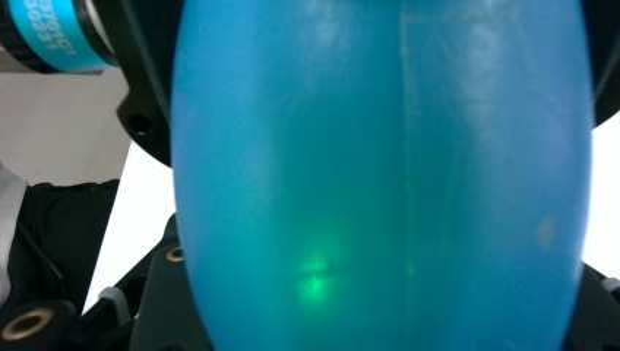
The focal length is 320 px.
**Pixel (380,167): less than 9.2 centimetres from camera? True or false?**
true

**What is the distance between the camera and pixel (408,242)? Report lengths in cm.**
The depth is 3.8 centimetres.

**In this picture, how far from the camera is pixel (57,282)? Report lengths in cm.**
The depth is 32.4 centimetres.

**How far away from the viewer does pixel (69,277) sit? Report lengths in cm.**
Depth: 32.9 centimetres.

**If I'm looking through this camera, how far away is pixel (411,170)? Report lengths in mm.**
Around 37 millimetres.

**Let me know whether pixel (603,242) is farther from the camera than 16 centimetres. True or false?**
true

